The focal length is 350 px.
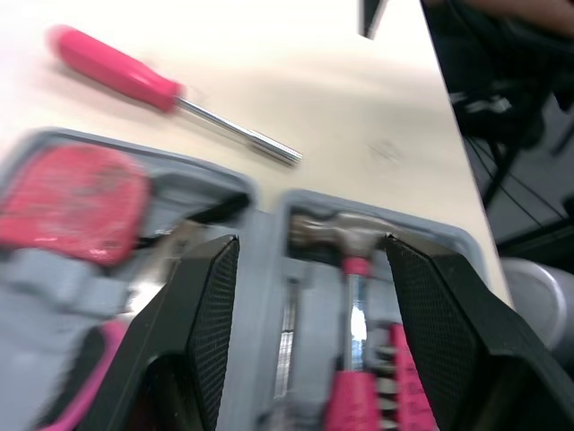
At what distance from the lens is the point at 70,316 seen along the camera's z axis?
0.492ft

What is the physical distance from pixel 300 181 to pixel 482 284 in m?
0.159

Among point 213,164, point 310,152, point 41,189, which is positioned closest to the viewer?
point 41,189

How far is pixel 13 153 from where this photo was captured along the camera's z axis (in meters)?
0.199

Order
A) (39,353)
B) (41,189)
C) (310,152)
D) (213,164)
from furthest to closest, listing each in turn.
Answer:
(310,152)
(213,164)
(41,189)
(39,353)

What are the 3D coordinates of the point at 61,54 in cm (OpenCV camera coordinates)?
(-15.0, -10.8, 23.2)

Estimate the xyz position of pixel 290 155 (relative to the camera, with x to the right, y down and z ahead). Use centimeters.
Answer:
(0.2, -3.8, 22.5)

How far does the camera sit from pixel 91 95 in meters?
0.235

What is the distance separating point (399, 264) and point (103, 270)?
133 mm

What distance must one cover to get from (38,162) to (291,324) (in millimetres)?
150

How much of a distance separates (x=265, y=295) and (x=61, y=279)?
0.301ft

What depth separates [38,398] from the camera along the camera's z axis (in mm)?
133

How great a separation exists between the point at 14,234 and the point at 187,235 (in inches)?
2.93

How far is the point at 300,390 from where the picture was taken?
0.484ft

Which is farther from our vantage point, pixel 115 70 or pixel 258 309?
pixel 115 70

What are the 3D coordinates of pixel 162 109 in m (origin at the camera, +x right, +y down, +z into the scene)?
(-0.082, -0.070, 0.231)

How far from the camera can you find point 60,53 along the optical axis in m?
0.231

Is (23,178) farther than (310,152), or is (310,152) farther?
(310,152)

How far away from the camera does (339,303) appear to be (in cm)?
17.0

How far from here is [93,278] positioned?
0.158m

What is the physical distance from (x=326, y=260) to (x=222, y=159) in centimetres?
9.3

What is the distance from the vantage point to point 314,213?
0.195 meters

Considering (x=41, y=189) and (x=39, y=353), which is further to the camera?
(x=41, y=189)
